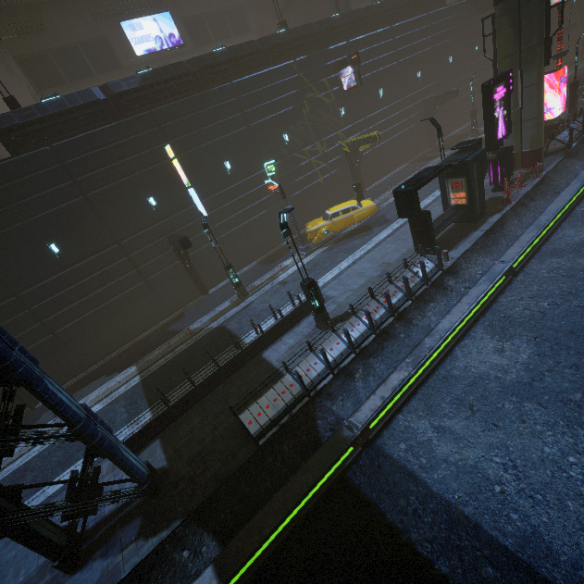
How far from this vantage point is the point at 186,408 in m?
12.2

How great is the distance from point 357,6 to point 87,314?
158 feet

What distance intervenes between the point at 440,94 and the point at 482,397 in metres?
32.2

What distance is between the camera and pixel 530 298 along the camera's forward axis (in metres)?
11.8

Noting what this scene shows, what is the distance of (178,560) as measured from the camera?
8.24 m

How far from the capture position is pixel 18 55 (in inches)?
979

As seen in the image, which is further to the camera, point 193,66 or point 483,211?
point 193,66

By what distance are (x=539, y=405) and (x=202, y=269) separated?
20120 millimetres

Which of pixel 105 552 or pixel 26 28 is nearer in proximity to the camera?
pixel 105 552

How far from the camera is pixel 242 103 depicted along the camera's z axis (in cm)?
2121

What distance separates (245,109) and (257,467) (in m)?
22.6

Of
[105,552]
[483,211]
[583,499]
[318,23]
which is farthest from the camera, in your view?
[318,23]

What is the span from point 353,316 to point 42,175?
59.5 feet

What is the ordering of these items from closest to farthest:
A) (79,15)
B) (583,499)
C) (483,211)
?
(583,499) < (483,211) < (79,15)

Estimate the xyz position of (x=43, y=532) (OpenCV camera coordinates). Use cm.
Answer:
(-683, 659, 813)

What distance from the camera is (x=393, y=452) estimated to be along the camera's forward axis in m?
8.94

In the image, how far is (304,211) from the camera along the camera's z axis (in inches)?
1035

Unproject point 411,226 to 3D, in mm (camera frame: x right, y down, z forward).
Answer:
(6034, -3327, 14990)

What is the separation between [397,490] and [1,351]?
33.8ft

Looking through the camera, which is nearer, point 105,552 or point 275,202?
point 105,552

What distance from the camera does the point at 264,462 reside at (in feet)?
31.2

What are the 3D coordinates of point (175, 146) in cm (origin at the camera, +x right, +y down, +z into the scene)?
(-767, -954, 1938)

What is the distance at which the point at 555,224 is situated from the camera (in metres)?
14.8
